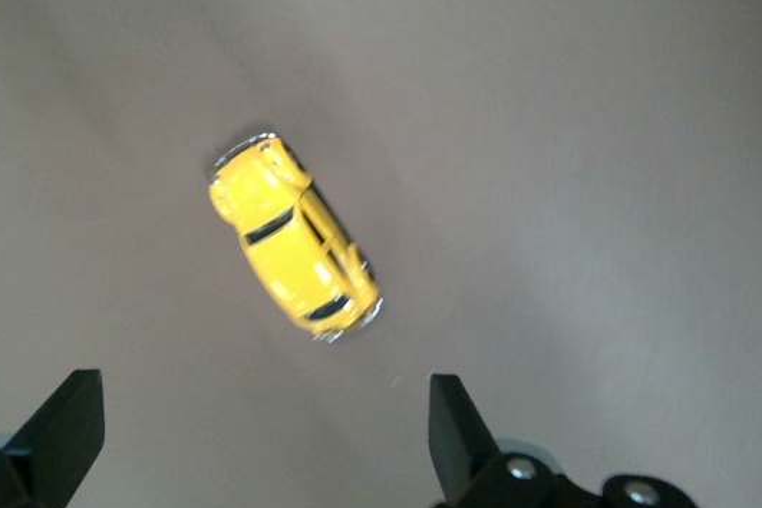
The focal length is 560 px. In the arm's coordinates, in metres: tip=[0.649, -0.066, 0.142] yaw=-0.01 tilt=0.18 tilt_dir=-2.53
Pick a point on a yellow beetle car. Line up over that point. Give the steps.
Yellow beetle car: pixel (306, 260)
Going straight down, the gripper lands at: (313, 265)
Gap right in the image ≈ -0.003 m
Gap up in the image ≈ 0.003 m
Image right, in the arm's axes = (cos(yaw), sin(yaw)) = (cos(-0.01), sin(-0.01)) = (1.000, -0.010)
Image up, in the arm's axes = (-sin(yaw), cos(yaw)) = (0.010, 1.000)
Move = gap right × image right + gap up × image up = -0.003 × (1.000, -0.010) + 0.003 × (0.010, 1.000) = (-0.003, 0.003) m
New position = tip + move = (0.649, -0.066) + (-0.003, 0.003) = (0.646, -0.063) m
Length of the move = √((-0.003)² + 0.003²) = 0.004 m
Lined up to begin with (within 0.02 m)? 0.004 < 0.02, so yes
